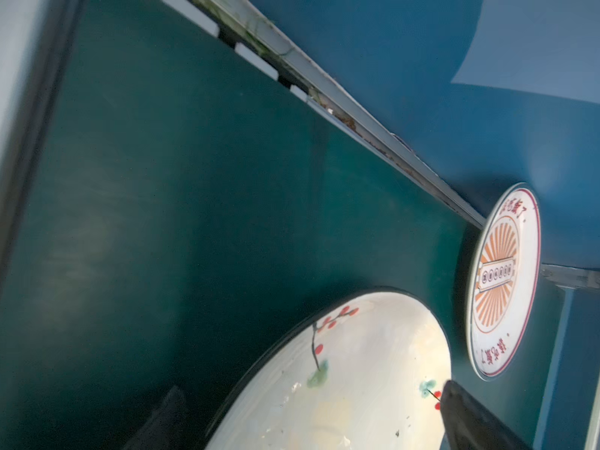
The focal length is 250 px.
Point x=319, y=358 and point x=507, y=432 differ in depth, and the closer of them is point x=507, y=432.
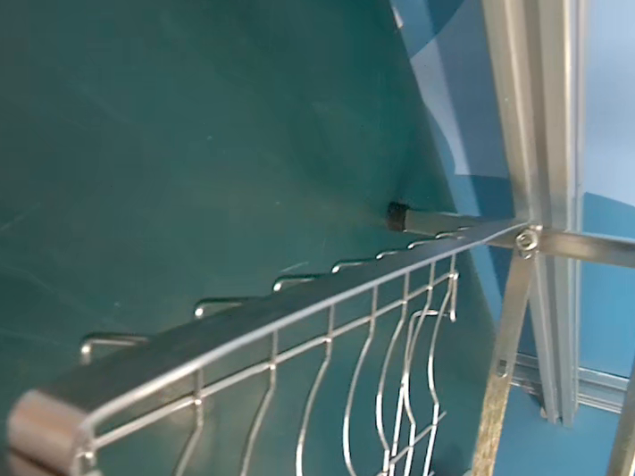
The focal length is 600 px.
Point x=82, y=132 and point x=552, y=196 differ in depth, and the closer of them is point x=82, y=132.
